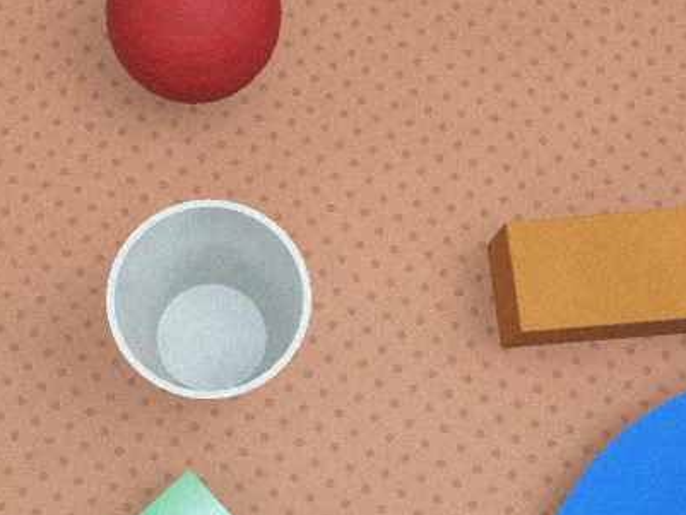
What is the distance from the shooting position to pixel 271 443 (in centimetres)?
53.1

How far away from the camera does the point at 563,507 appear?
517mm

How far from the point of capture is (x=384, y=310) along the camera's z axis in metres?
0.554

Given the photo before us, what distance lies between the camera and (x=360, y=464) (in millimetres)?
533

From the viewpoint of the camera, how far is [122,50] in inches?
20.63

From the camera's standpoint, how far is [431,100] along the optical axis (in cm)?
58.5

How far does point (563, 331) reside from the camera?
525 millimetres

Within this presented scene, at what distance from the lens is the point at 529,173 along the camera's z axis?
22.82 inches
